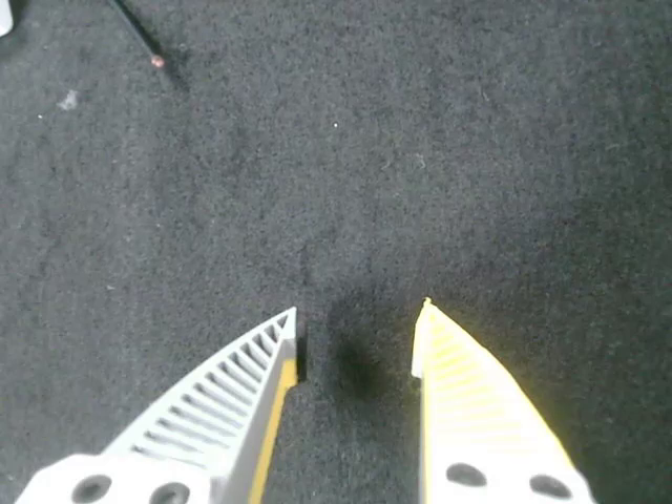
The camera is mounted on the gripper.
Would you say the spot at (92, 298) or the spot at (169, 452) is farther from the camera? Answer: the spot at (92, 298)
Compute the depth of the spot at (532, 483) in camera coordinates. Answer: 0.072 m
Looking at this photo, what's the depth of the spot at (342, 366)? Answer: 0.138 m
